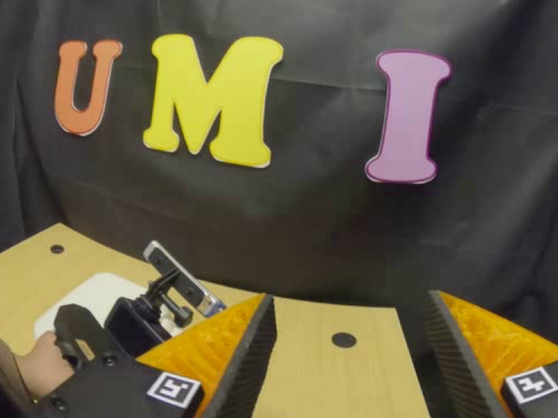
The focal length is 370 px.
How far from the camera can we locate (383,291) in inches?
34.39

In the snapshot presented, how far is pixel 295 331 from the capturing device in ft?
2.625

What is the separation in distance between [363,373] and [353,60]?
74.4cm

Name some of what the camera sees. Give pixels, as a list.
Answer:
- white suitcase (85, 298)

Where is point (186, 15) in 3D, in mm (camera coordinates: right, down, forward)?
(-243, -511, 758)

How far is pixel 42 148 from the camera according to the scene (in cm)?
102.0

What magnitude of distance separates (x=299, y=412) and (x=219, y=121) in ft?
2.296

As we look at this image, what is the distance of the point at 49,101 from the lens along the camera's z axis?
0.969 meters

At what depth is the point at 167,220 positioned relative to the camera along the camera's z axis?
932 mm

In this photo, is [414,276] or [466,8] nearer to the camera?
[466,8]

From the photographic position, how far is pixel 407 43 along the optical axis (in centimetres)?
68.7

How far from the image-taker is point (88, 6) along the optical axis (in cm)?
84.4

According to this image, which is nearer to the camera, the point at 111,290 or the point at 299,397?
the point at 299,397

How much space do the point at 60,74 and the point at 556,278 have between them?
1572 millimetres

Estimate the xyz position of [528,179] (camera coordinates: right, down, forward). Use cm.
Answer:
(59.0, -6.7, 73.8)

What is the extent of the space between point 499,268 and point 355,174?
47.3cm

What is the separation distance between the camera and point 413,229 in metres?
0.813
